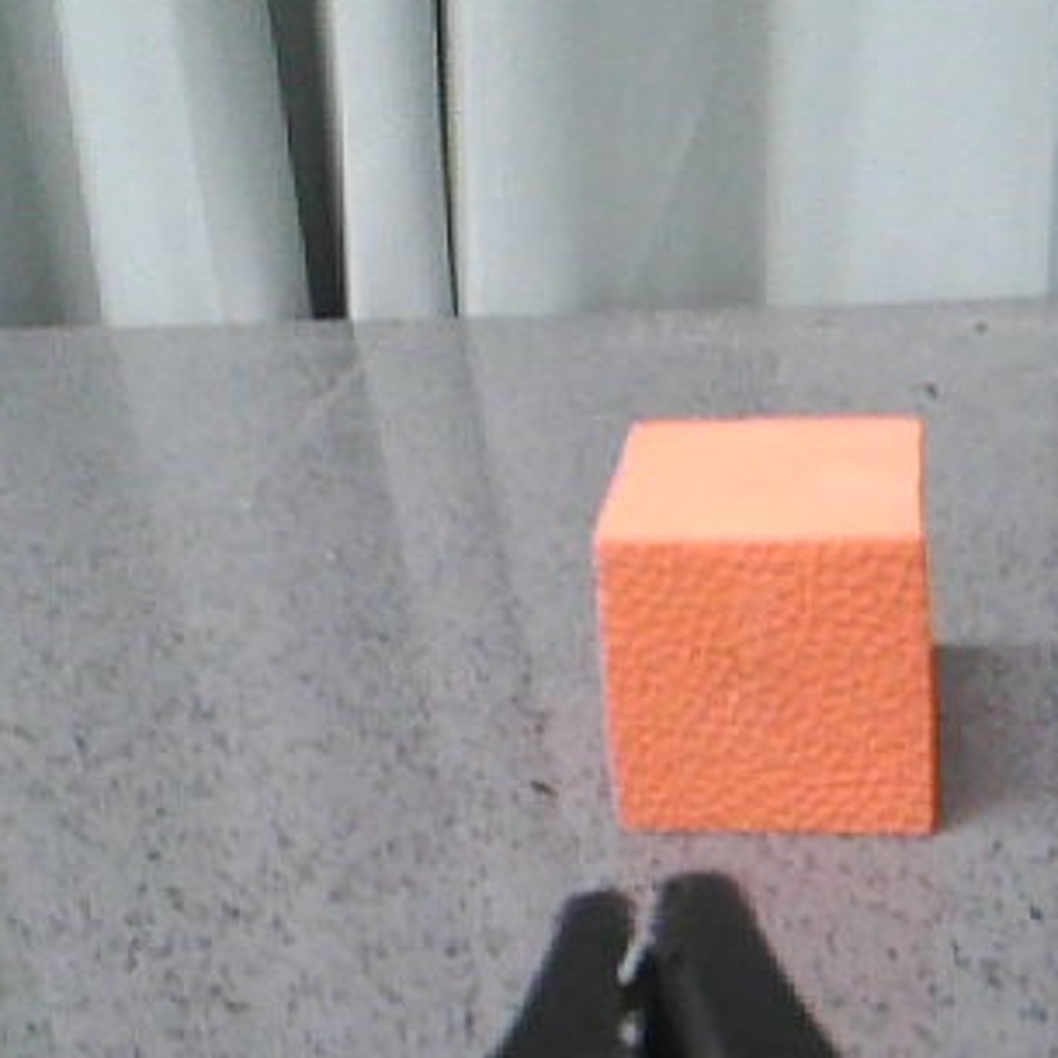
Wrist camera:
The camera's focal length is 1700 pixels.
Is the orange cube seen at 761,542 more than 0.04m in width? Answer: Yes
Depth estimate for the orange cube seen at 761,542, please. [metres] Answer: 0.294m
how long the orange cube seen at 761,542 in real life
[metres] Answer: 0.081m
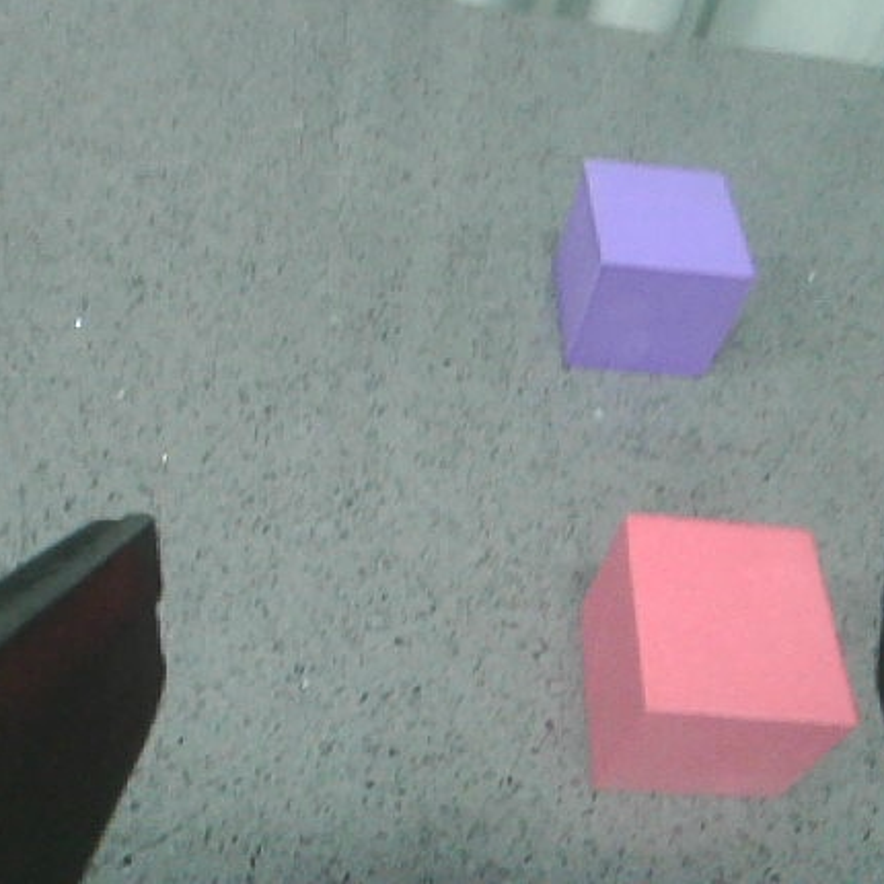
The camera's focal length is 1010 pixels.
Is the pinkish-red cube seen at 712,652 more than 0.12m in width? Answer: No
Depth estimate for the pinkish-red cube seen at 712,652, please. [metres] Answer: 0.274m
